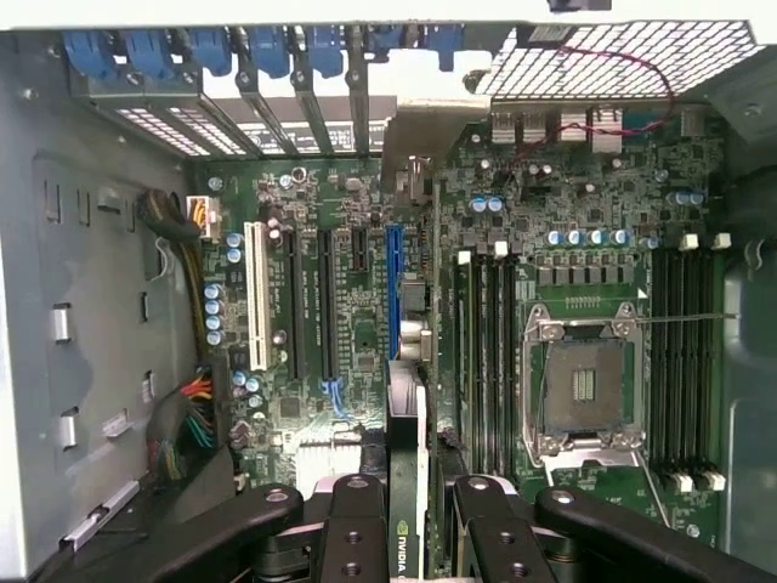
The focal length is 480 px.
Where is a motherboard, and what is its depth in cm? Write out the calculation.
Position in the image: (560, 267)
Edges: (207, 342), (721, 332)
Size in pixels = sqrt((721 - 207)^2 + (342 - 332)^2) = 514 px
True size ≈ 31.7 cm
Distance from the camera = focal length * true size / size in pixels = 480 * 31.7 / 514 = 29.6 cm
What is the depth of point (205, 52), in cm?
16.3
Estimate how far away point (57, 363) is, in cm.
16.5
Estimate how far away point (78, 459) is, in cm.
17.5
